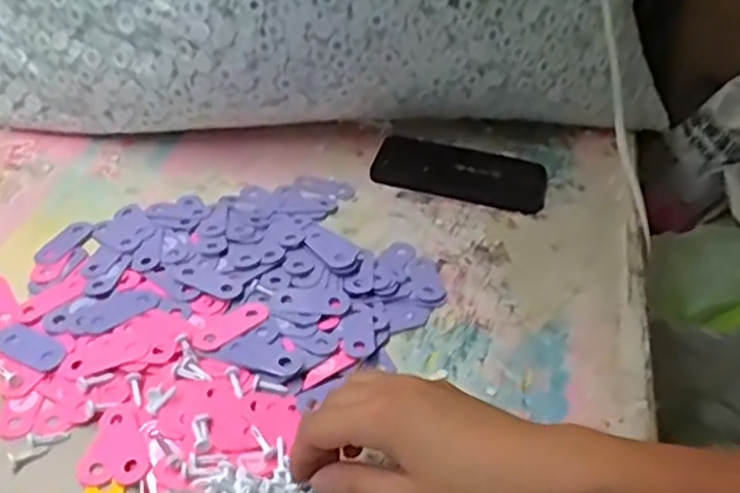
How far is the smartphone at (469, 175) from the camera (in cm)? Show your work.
Edge pixels: (375, 156), (545, 192)
Real span parallel to the image plane: about 17.0 cm
Apparent span = sqrt((545 - 375)^2 + (192 - 156)^2) = 174 px
Focal length: about 730 px
Depth = focal length * real span / apparent span = 730 * 17.0 / 174 = 71.3 cm
